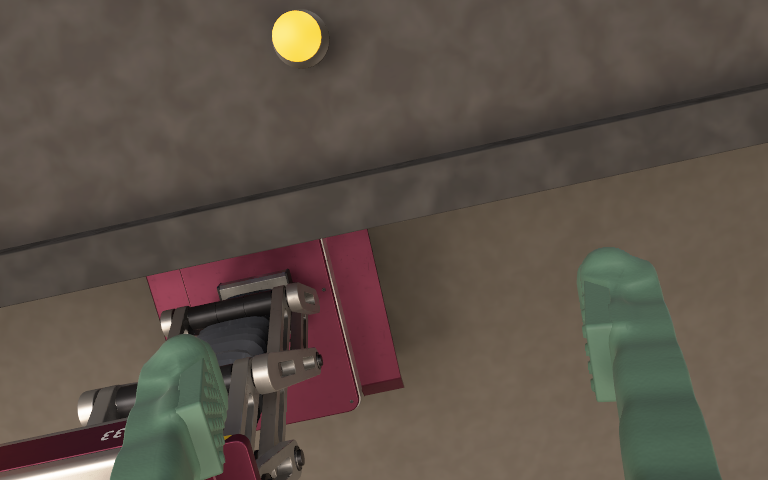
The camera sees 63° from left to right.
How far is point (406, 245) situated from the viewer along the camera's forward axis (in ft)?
5.422

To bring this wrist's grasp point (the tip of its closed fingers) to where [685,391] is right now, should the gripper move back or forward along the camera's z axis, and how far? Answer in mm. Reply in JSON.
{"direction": "back", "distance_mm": 69}

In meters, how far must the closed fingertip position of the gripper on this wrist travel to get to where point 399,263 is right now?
1.493

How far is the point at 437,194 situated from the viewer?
27.96 inches

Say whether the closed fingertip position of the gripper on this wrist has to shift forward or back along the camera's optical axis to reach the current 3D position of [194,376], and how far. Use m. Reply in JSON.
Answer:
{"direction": "back", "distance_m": 0.022}

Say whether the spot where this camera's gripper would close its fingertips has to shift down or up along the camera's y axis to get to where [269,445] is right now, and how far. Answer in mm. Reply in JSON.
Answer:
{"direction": "down", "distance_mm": 256}

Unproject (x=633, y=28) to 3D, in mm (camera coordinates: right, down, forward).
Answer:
(284, -241, 720)

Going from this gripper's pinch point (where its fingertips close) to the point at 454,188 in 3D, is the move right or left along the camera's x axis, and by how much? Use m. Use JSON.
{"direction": "right", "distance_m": 0.075}

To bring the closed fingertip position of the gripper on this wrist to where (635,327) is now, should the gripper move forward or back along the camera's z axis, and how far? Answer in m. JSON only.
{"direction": "back", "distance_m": 0.045}

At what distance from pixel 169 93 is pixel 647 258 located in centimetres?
135.4

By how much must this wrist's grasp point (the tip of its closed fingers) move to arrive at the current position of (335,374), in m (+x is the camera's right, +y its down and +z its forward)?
(-0.114, 0.281, 1.268)

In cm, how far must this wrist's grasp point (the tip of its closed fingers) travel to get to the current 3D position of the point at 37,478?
49.3

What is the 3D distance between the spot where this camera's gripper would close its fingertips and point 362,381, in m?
1.383

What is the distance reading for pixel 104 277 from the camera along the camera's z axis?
0.725 m

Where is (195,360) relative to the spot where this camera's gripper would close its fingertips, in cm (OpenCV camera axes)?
(-5.1, 0.5, -1.4)

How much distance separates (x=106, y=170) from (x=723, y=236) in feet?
5.014

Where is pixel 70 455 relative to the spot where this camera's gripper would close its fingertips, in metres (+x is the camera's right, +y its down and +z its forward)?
(-0.272, 0.159, 0.370)

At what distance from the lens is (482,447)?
179.7 cm

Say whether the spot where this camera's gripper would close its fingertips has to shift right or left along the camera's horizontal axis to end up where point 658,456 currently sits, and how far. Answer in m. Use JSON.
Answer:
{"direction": "right", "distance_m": 0.035}

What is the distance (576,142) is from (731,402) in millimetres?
1438
